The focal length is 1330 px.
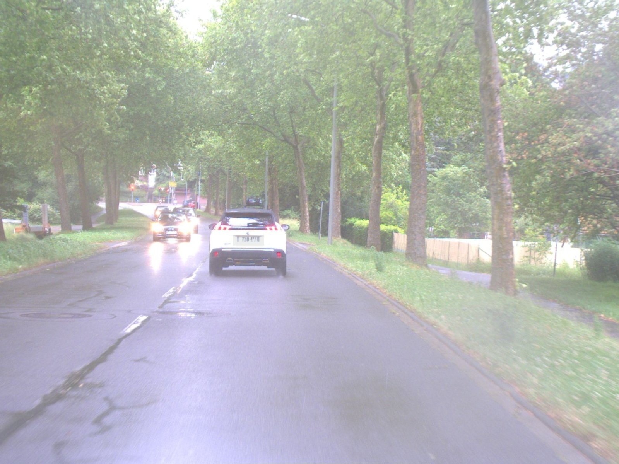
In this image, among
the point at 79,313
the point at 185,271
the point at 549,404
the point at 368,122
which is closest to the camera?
the point at 549,404

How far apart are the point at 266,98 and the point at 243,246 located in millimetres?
48380

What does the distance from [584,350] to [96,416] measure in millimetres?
6192

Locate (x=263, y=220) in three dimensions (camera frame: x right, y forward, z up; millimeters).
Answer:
(-1023, 29238, 238)

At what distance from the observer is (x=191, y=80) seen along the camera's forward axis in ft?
223

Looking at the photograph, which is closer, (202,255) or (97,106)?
(202,255)

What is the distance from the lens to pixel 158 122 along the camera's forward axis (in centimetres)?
6896

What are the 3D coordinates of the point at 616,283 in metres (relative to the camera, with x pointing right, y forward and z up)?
(12.59, 54.33, -2.09)

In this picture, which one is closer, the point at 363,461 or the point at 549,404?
the point at 363,461

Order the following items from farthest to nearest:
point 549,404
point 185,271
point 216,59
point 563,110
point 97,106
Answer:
1. point 216,59
2. point 97,106
3. point 563,110
4. point 185,271
5. point 549,404

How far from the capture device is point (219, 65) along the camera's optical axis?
221 feet

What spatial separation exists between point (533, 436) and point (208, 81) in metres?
62.6

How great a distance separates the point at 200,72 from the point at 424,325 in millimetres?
50254

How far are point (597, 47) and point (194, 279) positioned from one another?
15203 mm

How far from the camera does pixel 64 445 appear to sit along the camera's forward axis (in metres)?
8.55

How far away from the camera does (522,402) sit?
11.0 metres

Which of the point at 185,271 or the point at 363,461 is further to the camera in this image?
the point at 185,271

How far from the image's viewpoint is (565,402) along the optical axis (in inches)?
399

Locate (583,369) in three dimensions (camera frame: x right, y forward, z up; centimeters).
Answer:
(249, 1204, -124)

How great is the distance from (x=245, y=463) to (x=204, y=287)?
17.5 metres

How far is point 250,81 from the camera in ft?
254

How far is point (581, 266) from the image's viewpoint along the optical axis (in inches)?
2418

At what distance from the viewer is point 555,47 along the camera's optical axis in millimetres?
34688
